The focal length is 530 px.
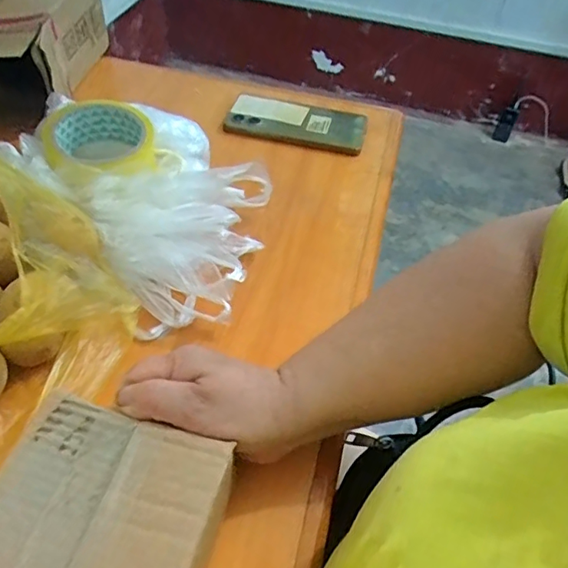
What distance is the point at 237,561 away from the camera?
31.4cm

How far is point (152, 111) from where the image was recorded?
1.802 ft

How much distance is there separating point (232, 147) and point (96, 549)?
1.532ft

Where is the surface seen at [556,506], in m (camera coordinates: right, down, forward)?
(0.105, 0.086, 0.203)

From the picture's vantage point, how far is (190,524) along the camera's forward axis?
0.263 m

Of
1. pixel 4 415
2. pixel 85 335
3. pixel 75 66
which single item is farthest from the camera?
pixel 75 66

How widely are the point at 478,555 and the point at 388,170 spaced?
459mm

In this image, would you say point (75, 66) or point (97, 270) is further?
point (75, 66)

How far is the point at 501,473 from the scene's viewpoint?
0.224 meters

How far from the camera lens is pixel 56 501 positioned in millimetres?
266

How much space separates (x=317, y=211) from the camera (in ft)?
1.781

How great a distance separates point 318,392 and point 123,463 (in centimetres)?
11.5

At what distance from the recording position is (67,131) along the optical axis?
0.512 metres

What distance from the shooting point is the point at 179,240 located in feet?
1.462

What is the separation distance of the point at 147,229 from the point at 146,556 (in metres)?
0.270

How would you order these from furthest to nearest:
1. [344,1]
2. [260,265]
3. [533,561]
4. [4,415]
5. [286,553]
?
[344,1], [260,265], [4,415], [286,553], [533,561]

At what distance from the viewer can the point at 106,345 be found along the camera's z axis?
40.5cm

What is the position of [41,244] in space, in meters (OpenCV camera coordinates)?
(-0.182, -0.030, 0.394)

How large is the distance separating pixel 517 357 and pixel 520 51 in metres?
2.041

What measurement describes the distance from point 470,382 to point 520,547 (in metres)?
0.135

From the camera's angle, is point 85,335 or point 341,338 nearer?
point 341,338

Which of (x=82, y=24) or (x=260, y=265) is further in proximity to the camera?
(x=82, y=24)

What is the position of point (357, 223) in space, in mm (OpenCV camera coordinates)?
(75, -62, 539)
